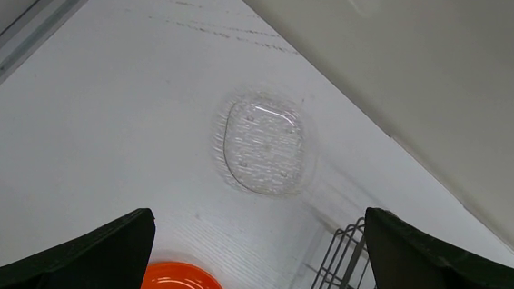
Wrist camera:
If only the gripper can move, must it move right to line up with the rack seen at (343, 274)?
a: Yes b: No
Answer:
a
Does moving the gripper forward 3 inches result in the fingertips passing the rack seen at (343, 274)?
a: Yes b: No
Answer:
b
